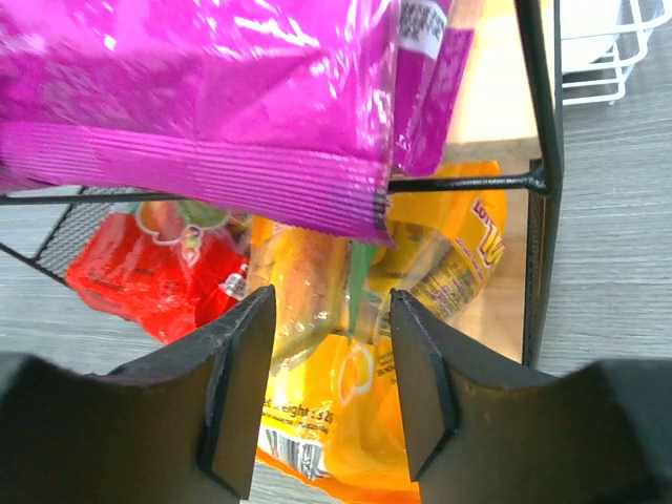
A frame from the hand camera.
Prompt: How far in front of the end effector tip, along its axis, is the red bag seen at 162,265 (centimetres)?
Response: about 7.8 centimetres

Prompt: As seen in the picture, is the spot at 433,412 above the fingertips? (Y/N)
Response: N

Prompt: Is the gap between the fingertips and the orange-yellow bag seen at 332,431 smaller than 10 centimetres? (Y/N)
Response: Y

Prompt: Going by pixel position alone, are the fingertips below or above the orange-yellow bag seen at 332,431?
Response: above

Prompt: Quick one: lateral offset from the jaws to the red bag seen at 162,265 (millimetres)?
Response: left by 109 millimetres

